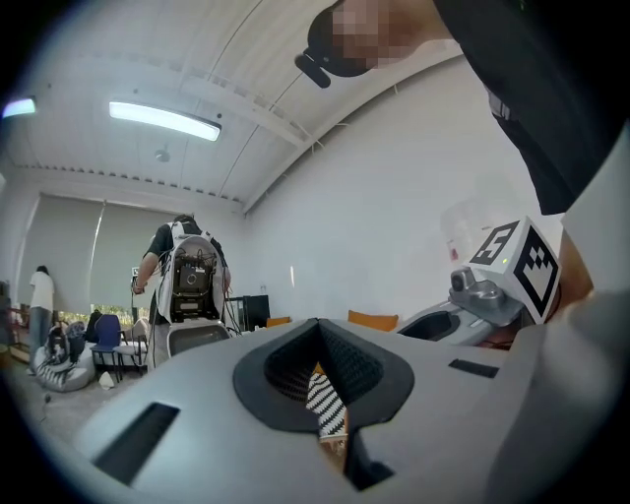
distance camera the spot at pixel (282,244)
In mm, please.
2124 millimeters
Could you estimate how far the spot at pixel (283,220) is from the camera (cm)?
214.4 centimeters
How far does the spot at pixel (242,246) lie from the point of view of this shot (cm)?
294.0 centimeters
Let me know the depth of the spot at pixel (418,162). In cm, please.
95.1 centimeters
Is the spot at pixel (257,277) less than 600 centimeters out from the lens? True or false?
True
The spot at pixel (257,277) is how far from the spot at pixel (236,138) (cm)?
223.1 centimeters
